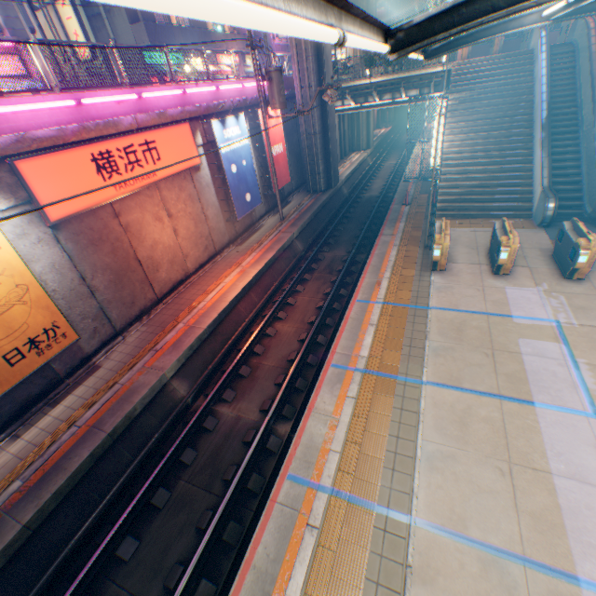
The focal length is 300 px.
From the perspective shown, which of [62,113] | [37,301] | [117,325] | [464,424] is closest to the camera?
[464,424]

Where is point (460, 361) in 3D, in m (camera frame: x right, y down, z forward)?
(4.12, 1.62, 7.56)

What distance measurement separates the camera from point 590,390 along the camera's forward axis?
6.45m

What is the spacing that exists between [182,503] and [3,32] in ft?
81.2

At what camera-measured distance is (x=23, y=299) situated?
7.21 meters

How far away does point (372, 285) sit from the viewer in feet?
36.0

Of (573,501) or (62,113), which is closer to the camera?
(573,501)

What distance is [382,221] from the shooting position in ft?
63.4

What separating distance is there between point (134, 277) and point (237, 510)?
817 centimetres

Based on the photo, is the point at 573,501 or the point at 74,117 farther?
the point at 74,117

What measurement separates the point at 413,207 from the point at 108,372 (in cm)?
1615

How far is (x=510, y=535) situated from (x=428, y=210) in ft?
33.2

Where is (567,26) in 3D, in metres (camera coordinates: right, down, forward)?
(15.65, -15.76, 17.30)

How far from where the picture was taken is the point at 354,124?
30.3 metres

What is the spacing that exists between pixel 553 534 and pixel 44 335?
1129 cm

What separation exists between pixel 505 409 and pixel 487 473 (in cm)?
158

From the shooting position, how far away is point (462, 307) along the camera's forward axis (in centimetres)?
921

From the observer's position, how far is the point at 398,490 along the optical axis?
544cm

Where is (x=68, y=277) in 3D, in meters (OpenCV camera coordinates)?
(-6.67, -0.61, 8.66)

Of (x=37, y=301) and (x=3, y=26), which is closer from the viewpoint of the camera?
(x=37, y=301)

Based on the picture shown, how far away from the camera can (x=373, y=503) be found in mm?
5324

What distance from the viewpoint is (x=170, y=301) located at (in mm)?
12055

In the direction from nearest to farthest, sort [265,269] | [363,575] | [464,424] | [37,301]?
[363,575] < [464,424] < [37,301] < [265,269]
